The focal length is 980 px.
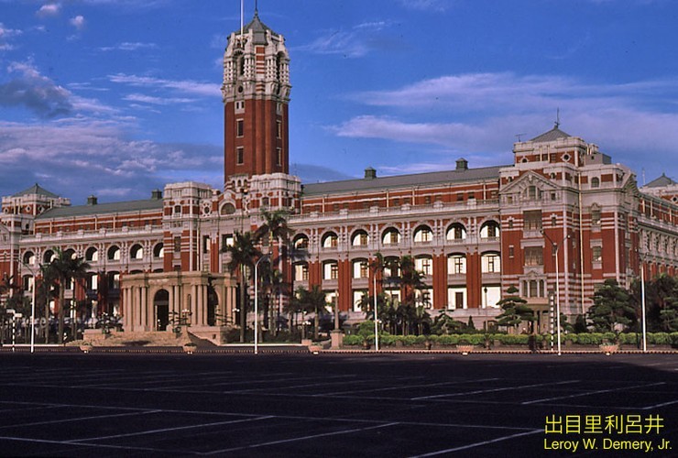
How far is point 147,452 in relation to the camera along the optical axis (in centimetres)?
1970

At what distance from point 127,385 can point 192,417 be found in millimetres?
14940

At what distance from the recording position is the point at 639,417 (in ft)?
81.9

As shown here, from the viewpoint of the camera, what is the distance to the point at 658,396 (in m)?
31.6

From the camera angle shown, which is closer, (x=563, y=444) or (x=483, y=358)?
(x=563, y=444)

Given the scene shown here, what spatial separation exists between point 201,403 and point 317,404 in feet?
12.2

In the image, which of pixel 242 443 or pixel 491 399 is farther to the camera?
pixel 491 399

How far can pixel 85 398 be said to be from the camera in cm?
3353

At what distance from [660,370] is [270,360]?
3054 cm

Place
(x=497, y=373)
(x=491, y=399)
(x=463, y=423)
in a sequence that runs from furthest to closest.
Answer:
(x=497, y=373) > (x=491, y=399) > (x=463, y=423)

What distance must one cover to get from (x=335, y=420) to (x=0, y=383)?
2251 centimetres

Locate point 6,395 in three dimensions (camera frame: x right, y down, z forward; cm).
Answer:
(-1185, 593, 3484)

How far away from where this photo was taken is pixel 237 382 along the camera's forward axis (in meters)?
41.9

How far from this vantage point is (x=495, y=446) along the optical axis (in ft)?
66.2

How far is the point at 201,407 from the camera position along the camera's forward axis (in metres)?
29.5

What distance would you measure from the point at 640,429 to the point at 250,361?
159 feet

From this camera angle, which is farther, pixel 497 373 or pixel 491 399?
pixel 497 373

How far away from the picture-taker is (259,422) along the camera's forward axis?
984 inches

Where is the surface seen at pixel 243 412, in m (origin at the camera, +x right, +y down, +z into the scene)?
(-2.70, 5.19, 27.58)

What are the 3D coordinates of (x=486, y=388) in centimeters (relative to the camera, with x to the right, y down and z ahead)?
(545, 589, 3600)

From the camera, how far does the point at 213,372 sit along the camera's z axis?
5153 centimetres

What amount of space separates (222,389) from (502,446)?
18.7 m

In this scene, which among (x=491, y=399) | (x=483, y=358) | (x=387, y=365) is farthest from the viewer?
(x=483, y=358)
